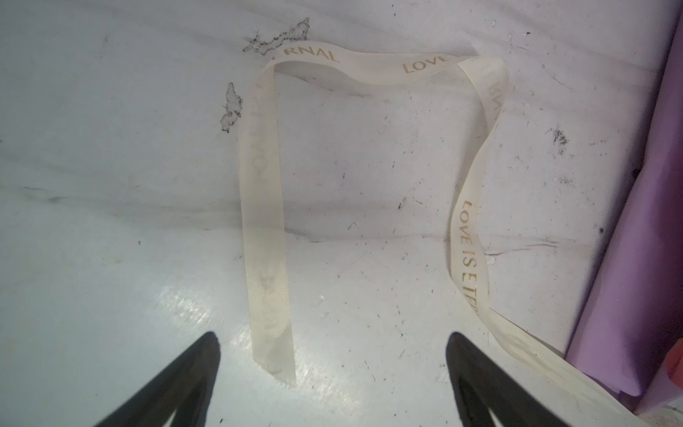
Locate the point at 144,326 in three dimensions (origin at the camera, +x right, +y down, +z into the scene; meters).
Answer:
(-0.110, 0.063, 0.139)

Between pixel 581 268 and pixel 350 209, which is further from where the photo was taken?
pixel 581 268

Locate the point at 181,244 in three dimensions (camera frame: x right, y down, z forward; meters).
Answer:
(-0.091, 0.019, 0.144)

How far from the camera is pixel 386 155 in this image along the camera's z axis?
0.579ft

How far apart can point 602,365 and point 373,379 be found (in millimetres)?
219

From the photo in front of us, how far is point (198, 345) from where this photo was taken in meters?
0.082

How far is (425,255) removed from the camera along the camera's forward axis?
0.186 m

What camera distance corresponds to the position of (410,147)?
0.181 meters

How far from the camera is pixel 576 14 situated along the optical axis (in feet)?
0.730

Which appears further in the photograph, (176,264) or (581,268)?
(581,268)

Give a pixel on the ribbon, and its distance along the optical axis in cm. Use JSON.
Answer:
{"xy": [264, 221], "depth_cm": 15.5}

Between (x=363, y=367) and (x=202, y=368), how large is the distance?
0.127 meters

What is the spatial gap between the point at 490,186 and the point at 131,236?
256mm

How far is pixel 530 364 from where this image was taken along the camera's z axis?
0.217 meters

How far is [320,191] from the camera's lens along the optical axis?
16.5cm

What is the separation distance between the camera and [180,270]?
5.65 inches

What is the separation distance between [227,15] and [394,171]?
142 millimetres

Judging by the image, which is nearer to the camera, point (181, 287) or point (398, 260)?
point (181, 287)
